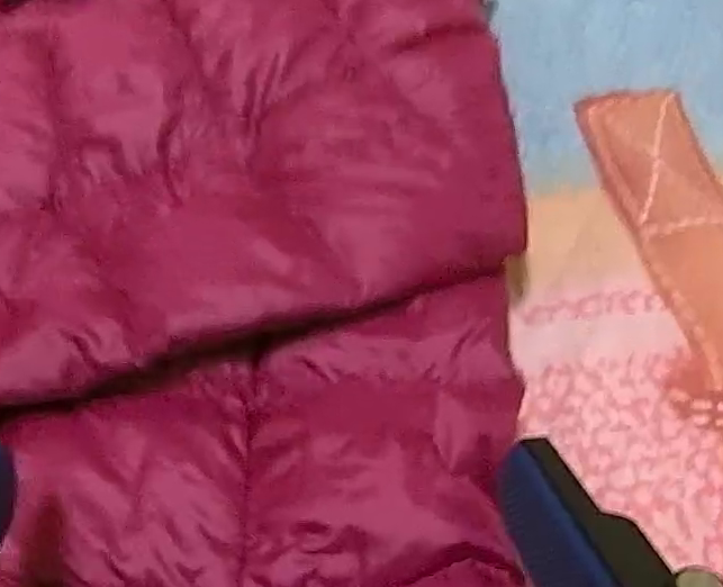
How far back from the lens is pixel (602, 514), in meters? 0.09 m or so.
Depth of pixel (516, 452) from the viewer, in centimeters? Pixel (516, 452) sits about 11 cm away.
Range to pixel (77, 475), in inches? It's roughly 5 in from the lens.
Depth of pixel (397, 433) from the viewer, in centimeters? Roughly 13 cm.
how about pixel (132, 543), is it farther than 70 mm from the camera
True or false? True
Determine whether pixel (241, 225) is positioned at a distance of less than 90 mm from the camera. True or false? False
